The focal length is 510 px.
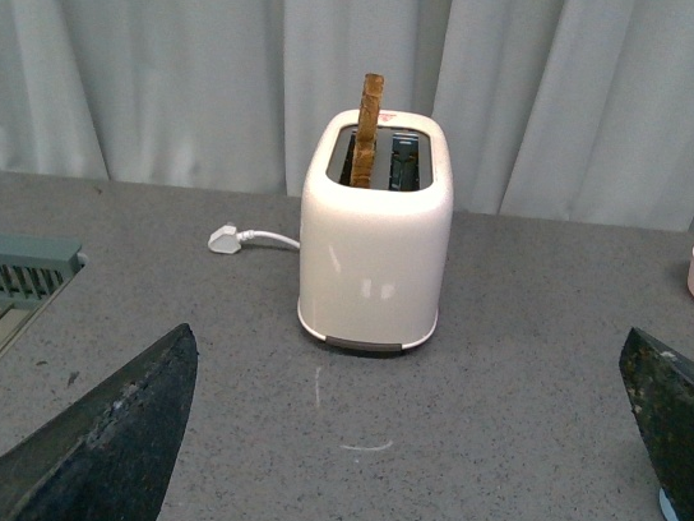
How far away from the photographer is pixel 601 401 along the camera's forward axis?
0.447 m

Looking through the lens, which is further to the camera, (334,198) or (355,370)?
(355,370)

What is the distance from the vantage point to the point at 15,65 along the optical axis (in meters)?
0.688

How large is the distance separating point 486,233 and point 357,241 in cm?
32.5

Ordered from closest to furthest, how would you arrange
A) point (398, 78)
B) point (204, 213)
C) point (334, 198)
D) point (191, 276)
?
point (334, 198)
point (191, 276)
point (398, 78)
point (204, 213)

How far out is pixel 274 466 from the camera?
38.4cm

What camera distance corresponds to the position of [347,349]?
1.592ft

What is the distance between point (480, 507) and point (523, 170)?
44.8 cm

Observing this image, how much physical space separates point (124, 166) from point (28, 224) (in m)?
0.160

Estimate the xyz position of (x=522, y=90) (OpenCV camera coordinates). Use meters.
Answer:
(0.219, -0.213, 0.626)

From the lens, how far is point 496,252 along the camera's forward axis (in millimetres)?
639

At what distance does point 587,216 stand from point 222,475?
23.10 inches

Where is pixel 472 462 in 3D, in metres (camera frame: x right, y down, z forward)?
(0.097, 0.156, 0.392)

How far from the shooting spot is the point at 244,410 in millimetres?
423

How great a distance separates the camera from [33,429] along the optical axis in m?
0.402

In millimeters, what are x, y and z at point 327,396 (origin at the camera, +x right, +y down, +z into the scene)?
(-17, 116, 439)

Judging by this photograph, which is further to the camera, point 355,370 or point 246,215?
point 246,215

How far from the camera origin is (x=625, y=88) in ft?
1.990

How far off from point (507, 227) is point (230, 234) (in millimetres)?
368

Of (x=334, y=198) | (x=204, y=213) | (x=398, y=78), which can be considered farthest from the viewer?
(x=204, y=213)

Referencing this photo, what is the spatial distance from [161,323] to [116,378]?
0.450 meters

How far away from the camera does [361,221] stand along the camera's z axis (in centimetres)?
39.6

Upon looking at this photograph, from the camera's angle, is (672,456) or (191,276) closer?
(672,456)
